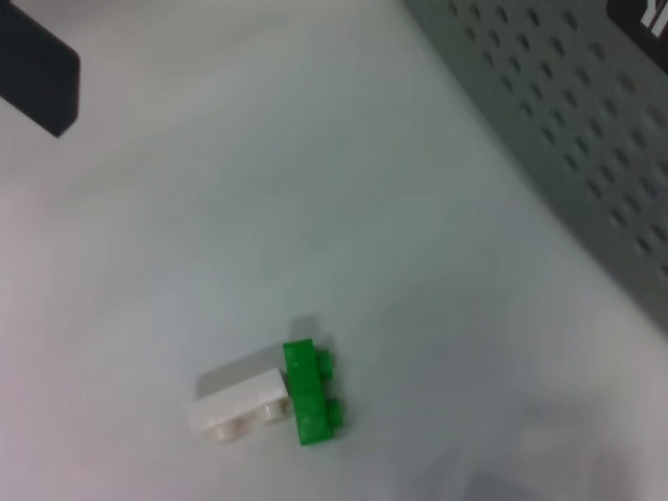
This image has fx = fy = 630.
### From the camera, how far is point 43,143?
9.3 in

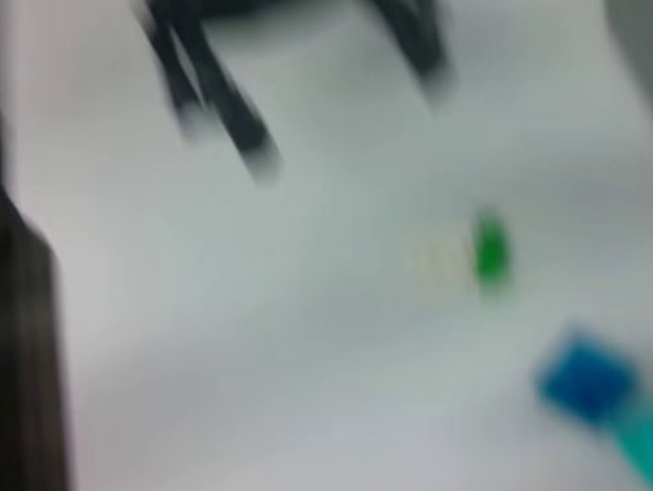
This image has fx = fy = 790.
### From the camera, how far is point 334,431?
13.9 in

